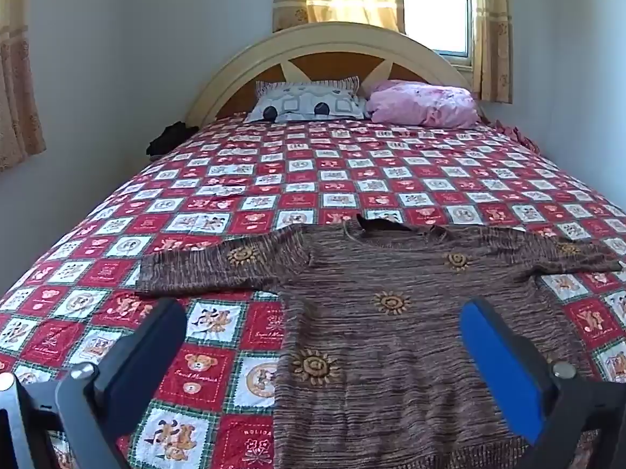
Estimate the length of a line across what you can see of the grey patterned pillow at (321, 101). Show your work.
Real span ≈ 56.7 cm
Edges: (256, 104), (362, 100)
Span in the image = √((362 - 256)² + (104 - 100)²) = 106 px
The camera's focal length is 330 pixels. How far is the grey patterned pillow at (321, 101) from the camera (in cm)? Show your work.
Distance from the camera = focal length · real span / span in the image = 330 · 56.7 / 106 = 176.5 cm
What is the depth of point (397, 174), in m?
0.928
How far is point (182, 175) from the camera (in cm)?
98.6
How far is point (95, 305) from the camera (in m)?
0.423
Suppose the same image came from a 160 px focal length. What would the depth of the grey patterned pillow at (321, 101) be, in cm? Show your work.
Distance from the camera = focal length · real span / span in the image = 160 · 56.7 / 106 = 85.6 cm
